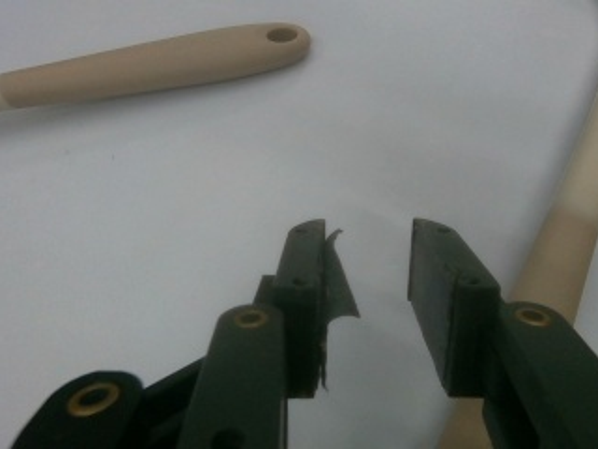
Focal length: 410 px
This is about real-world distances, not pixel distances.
Prompt: how far away is pixel [116, 28] from pixel [526, 354]
Response: 0.221 m

Prompt: Range to pixel [116, 28]?
Response: 0.203 m

Prompt: What's the straight distance from pixel [284, 72] over to pixel [49, 275]?
Response: 0.127 m

